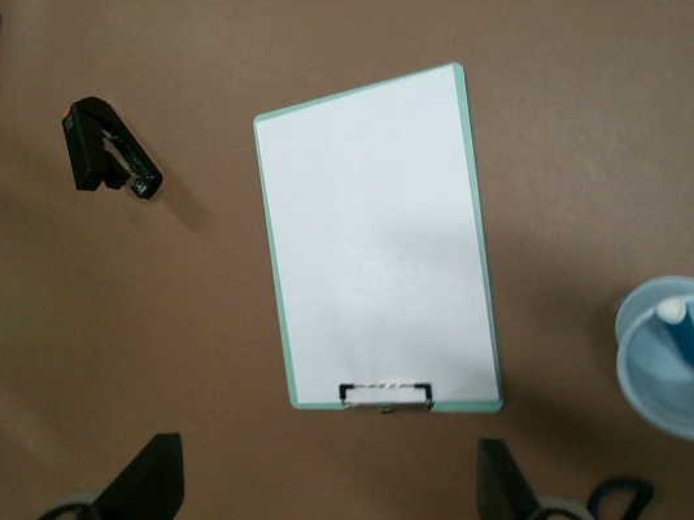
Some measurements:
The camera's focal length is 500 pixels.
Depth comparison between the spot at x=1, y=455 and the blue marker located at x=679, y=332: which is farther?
the spot at x=1, y=455

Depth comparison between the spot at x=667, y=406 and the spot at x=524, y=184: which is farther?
the spot at x=524, y=184

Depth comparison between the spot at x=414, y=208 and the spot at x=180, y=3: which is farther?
the spot at x=180, y=3

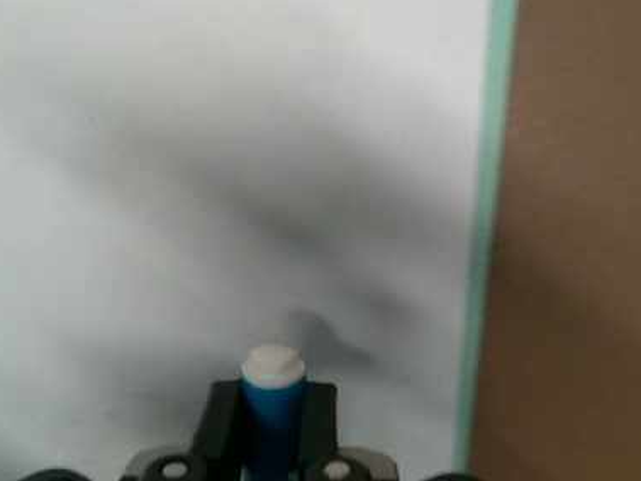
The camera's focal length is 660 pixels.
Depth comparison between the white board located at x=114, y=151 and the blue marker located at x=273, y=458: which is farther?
the white board

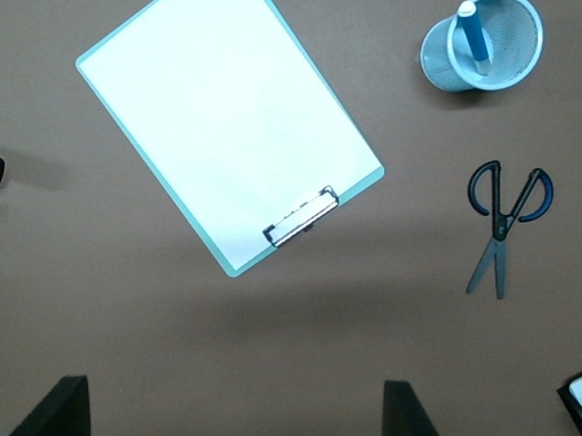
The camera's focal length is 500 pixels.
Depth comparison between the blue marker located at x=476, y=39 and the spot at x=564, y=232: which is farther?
the spot at x=564, y=232

